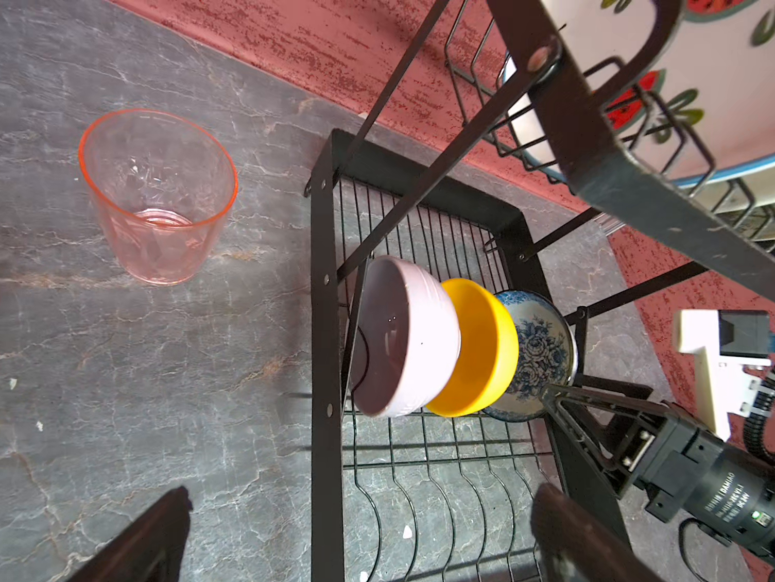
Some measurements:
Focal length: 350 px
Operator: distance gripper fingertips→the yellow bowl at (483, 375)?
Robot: 19.1 cm
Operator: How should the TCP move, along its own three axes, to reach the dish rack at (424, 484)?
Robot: right: 5.9 cm / down: 18.3 cm / forward: 14.9 cm
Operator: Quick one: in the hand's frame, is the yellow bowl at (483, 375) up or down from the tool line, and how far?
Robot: down: 7.2 cm
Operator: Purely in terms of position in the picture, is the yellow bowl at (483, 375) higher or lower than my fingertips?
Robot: higher
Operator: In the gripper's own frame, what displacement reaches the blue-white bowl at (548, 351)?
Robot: right: 18.6 cm / down: 10.0 cm / forward: 22.1 cm
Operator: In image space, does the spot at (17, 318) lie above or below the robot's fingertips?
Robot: above
